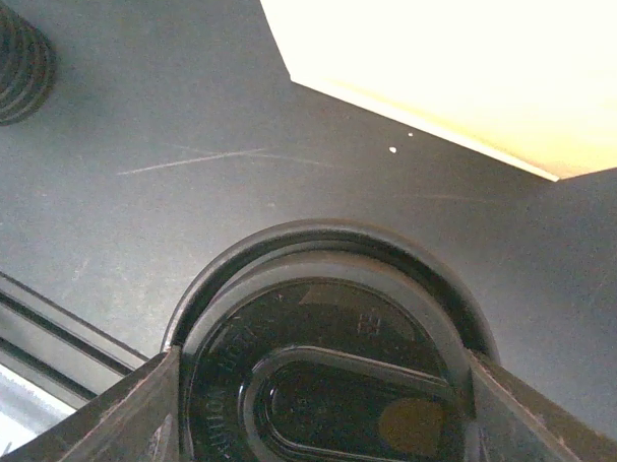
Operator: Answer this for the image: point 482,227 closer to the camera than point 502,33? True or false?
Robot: false
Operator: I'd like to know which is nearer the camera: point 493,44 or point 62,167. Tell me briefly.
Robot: point 493,44
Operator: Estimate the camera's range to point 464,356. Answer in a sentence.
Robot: It's roughly 8.4 centimeters from the lens.
